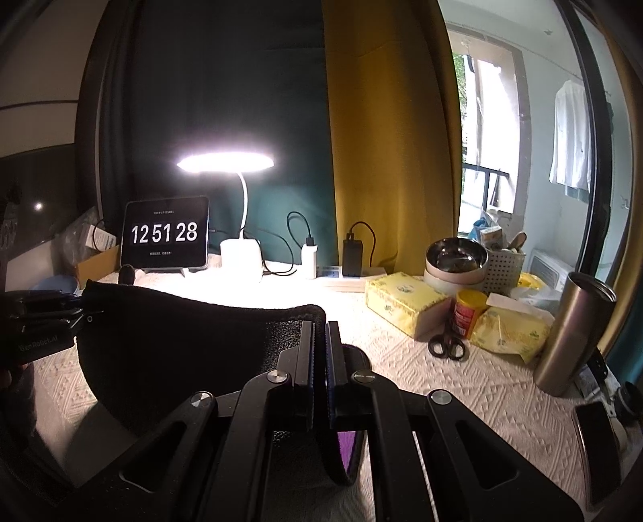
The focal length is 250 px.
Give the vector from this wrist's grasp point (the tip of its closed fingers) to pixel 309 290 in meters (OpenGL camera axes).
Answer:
(-0.019, -0.018, -0.357)

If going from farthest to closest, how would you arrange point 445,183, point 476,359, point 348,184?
1. point 348,184
2. point 445,183
3. point 476,359

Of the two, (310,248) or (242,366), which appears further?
(310,248)

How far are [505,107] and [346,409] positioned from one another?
2601mm

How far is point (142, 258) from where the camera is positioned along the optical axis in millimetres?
499

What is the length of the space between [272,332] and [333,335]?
6.7 cm

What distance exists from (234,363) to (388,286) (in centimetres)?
30.2

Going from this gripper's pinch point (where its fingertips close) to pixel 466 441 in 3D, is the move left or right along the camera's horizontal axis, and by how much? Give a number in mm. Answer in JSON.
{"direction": "right", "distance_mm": 41}

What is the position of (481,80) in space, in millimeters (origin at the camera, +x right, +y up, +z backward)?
(1633, 1825, -1569)

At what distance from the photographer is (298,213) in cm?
52.2

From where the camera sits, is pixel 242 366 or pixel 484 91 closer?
pixel 242 366

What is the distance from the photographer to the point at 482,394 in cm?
22.1

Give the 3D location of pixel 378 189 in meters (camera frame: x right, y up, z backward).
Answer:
(0.119, 0.147, -0.474)

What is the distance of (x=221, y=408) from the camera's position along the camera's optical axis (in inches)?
2.48

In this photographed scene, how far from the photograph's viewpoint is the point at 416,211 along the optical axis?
452 millimetres

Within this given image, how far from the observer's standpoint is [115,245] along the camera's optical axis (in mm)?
503

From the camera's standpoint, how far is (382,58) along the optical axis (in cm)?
34.2

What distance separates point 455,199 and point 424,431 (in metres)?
0.488

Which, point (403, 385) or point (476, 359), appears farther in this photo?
point (476, 359)

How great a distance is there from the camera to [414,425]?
62mm

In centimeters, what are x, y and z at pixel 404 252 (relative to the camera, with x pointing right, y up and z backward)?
(18.0, 2.1, -50.0)

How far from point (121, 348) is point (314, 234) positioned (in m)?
0.442

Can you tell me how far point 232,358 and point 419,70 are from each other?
1.711 ft

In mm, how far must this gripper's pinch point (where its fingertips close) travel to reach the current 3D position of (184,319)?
107

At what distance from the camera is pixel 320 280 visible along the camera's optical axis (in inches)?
19.00

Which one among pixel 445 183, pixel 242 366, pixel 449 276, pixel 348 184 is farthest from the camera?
pixel 348 184

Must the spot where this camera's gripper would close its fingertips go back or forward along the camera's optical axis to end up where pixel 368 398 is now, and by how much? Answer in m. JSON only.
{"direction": "back", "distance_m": 0.060}
